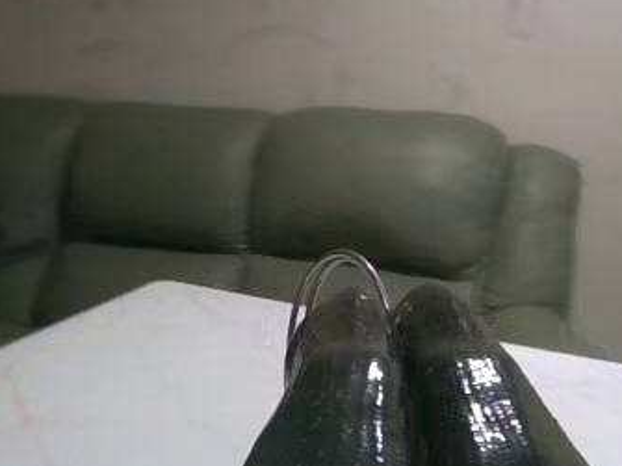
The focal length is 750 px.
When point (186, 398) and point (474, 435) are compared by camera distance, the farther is point (186, 398).
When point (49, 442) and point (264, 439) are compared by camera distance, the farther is point (49, 442).
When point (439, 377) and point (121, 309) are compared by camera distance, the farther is point (121, 309).
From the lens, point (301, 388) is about 2.9 inches away.
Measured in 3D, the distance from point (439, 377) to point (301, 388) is 0.5 inches.
